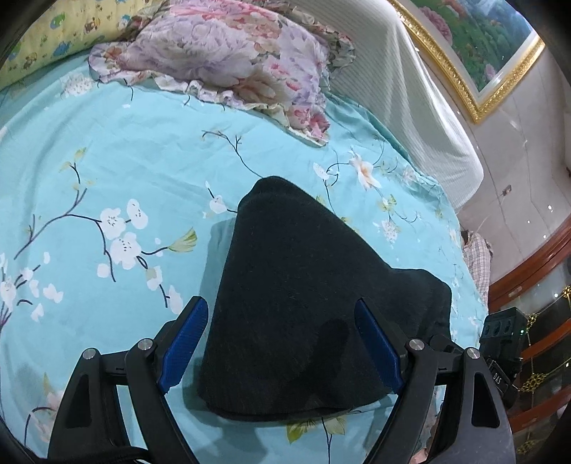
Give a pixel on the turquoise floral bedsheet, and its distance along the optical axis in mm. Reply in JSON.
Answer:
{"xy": [107, 160], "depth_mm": 149}

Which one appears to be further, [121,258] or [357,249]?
[357,249]

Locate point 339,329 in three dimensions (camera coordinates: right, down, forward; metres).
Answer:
(0.036, 0.056, 0.125)

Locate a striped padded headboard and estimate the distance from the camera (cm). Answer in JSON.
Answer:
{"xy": [410, 89], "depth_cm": 42.0}

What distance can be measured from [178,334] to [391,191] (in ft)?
1.773

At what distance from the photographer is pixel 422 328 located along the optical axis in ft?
0.524

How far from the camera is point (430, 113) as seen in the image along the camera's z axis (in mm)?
470

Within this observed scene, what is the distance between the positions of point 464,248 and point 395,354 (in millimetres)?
1716

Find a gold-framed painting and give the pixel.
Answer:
(492, 43)

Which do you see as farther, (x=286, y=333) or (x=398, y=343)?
(x=286, y=333)

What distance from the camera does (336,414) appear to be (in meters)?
0.143

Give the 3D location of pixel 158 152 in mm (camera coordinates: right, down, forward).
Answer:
(-124, -88, 186)

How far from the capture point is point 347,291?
0.140m

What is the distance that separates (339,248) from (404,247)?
11.89 inches

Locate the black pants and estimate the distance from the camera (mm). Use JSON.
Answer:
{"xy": [303, 293], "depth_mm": 128}

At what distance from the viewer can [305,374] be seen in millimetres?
109

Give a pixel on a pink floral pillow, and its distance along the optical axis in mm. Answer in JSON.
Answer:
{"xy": [231, 60], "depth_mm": 258}

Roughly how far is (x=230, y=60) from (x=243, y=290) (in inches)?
13.63

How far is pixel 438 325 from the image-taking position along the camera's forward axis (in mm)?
167

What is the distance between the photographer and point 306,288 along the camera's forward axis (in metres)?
0.130

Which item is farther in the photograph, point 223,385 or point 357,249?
point 357,249

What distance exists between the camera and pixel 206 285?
155 mm
